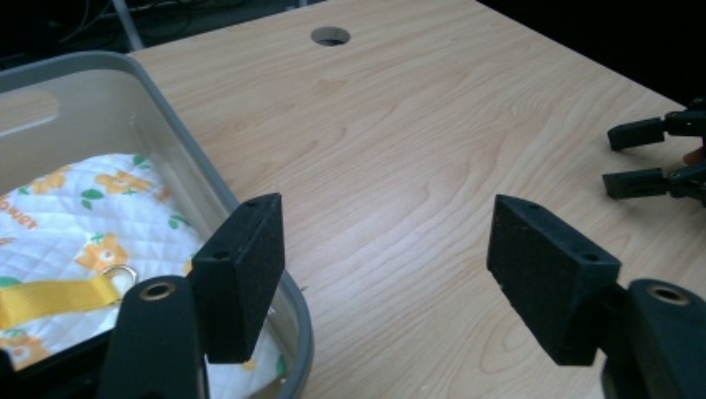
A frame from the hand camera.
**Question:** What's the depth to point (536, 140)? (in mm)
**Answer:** About 352 millimeters.

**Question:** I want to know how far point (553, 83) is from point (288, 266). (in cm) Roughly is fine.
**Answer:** Straight line: 37 centimeters.

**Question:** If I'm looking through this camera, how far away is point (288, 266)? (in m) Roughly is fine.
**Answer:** Roughly 0.25 meters from the viewpoint.

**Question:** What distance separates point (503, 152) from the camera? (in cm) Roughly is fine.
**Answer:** Somewhere near 34 centimeters.

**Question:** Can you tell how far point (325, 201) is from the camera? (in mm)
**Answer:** 289 millimeters or so.

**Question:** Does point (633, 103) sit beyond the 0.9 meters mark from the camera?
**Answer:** no

